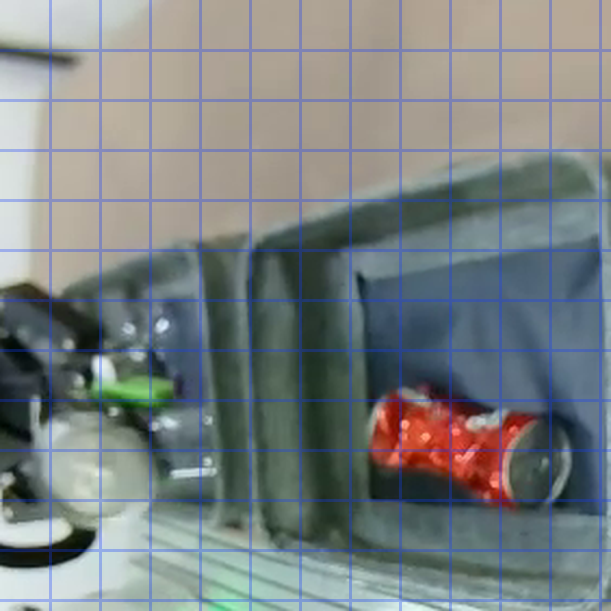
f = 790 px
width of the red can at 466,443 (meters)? 0.046
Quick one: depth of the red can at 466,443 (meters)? 0.438
